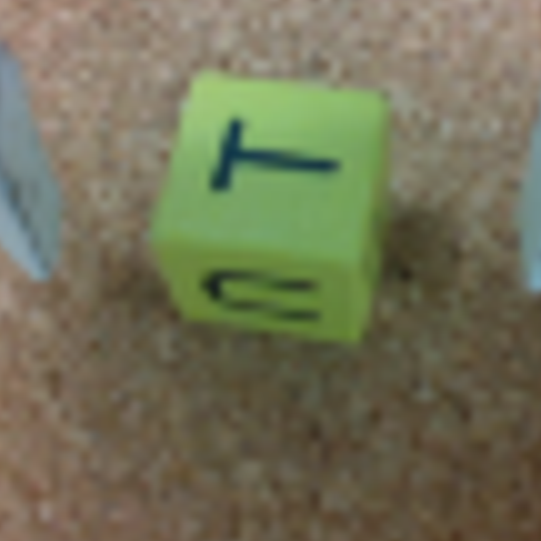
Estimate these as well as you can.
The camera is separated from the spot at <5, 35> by 243 mm.
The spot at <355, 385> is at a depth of 193 mm.
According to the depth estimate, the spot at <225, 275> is 180 mm from the camera.
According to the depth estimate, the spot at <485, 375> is 191 mm from the camera.
